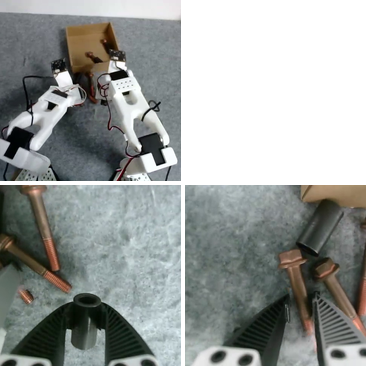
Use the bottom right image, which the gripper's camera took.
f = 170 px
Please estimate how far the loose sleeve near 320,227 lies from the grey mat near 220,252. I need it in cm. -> 6.5 cm.
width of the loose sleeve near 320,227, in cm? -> 1.7 cm.
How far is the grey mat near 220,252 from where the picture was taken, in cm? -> 10.7 cm.
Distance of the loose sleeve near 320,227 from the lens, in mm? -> 106 mm.
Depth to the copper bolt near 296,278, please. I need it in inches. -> 4.3 in.
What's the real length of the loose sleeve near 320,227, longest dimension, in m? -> 0.036 m.
